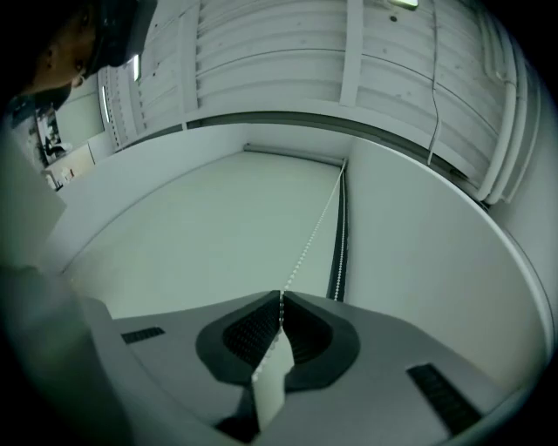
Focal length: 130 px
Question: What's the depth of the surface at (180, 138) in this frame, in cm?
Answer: 49.3 cm

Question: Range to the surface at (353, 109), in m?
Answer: 0.659 m

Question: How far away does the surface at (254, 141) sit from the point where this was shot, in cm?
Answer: 94.0 cm

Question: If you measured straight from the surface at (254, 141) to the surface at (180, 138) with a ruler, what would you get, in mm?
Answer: 577 mm

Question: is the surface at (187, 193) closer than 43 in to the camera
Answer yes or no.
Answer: yes

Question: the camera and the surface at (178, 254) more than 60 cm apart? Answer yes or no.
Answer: no

